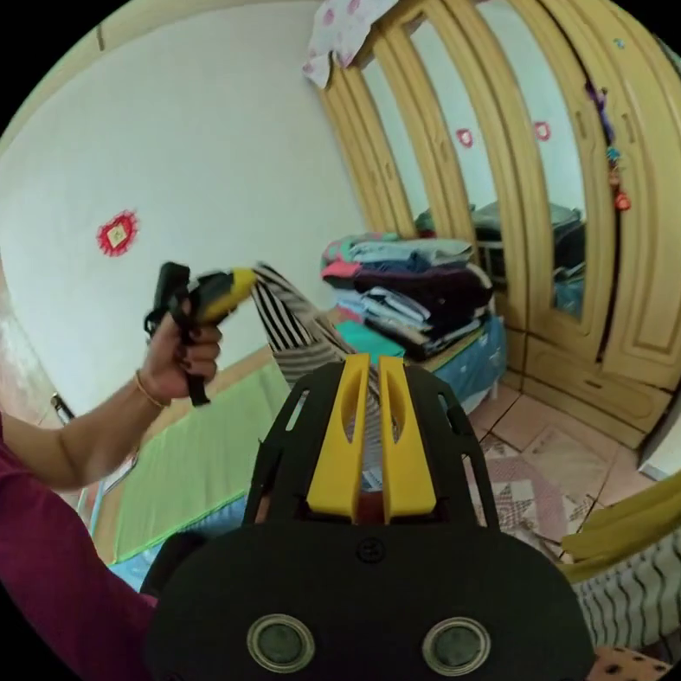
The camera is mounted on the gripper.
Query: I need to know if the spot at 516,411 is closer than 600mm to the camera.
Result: no
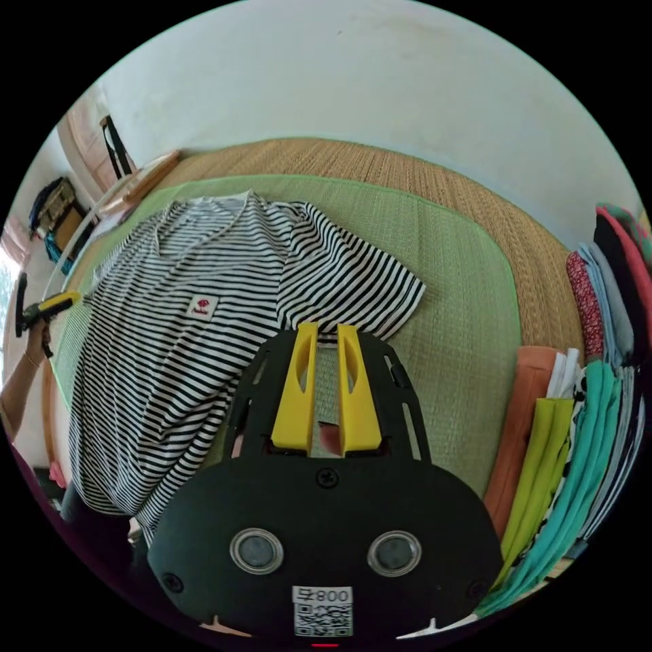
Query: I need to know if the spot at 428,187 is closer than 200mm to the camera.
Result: no
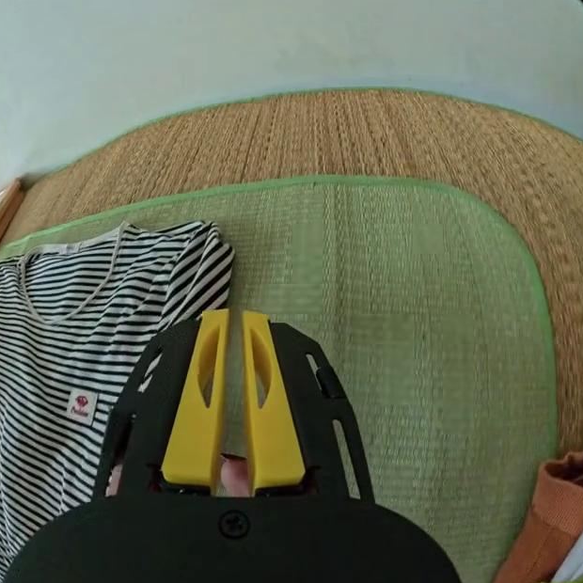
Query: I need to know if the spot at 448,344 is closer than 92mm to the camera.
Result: no
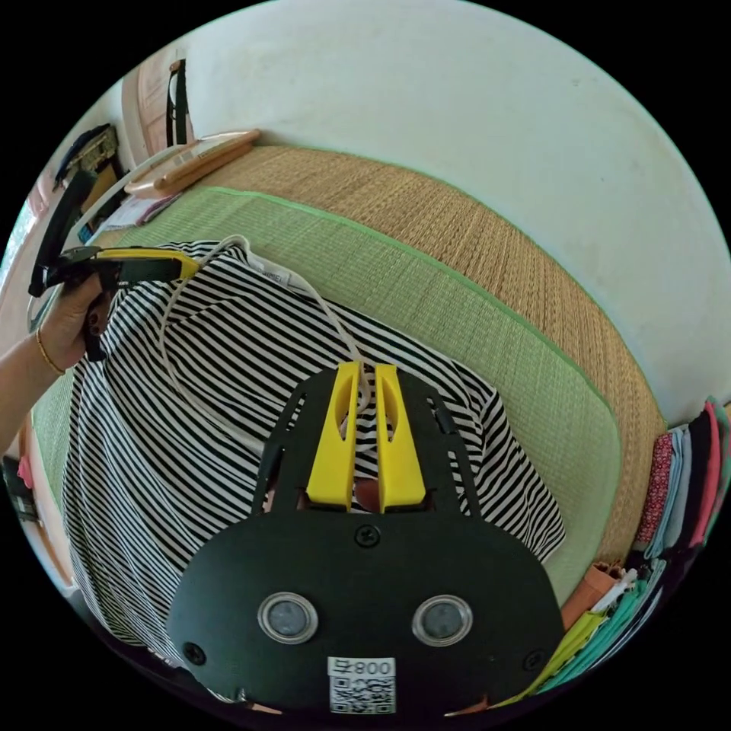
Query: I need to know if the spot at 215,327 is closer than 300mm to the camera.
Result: yes
